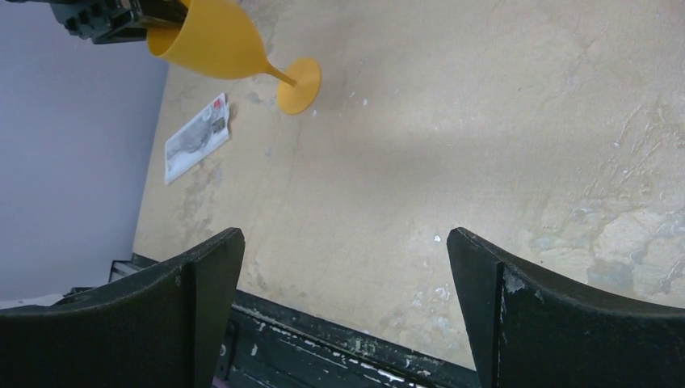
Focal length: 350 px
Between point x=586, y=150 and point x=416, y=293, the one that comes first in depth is point x=586, y=150.
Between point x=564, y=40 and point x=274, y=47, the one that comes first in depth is point x=564, y=40.
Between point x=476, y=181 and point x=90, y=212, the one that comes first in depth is point x=476, y=181.
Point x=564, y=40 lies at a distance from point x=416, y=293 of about 23.4 centimeters.
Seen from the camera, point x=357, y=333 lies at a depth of 33.4 centimeters.
